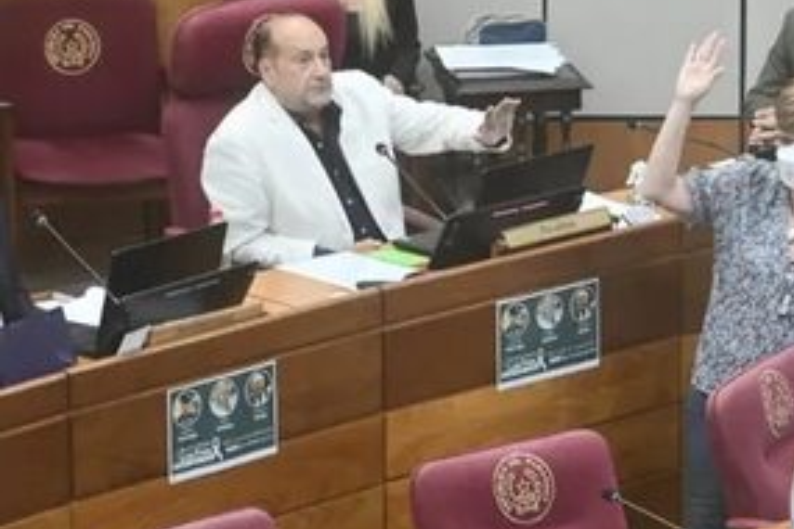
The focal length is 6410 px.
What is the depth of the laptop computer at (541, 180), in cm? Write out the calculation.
Opposite edges: (479, 181), (588, 170)
Actual size ≈ 26.0 cm
Apparent size = sqrt((588 - 479)^2 + (181 - 170)^2) = 110 px
Distance from the camera = focal length * actual size / apparent size = 6410 * 26.0 / 110 = 1515.1 cm
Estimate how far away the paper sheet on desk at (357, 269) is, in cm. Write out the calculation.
Opposite edges: (282, 264), (407, 277)
Actual size ≈ 28.9 cm
Apparent size = sqrt((407 - 282)^2 + (277 - 264)^2) = 126 px
Distance from the camera = focal length * actual size / apparent size = 6410 * 28.9 / 126 = 1470.2 cm
